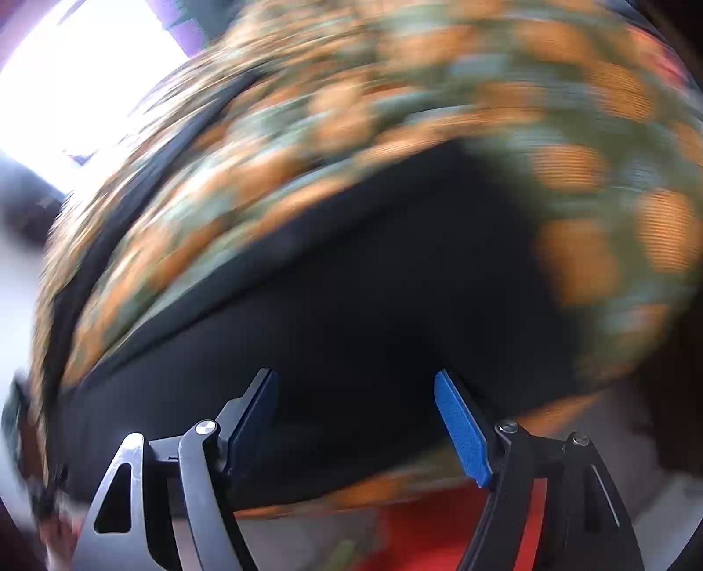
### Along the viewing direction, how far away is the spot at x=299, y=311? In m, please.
0.131 m.

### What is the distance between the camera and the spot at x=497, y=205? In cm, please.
11.0 cm.

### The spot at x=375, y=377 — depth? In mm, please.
118 mm.

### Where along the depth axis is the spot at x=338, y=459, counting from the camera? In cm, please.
12.1 cm.

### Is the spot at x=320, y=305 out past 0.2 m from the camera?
No.

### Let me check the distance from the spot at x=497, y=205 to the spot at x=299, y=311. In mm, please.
109 mm.

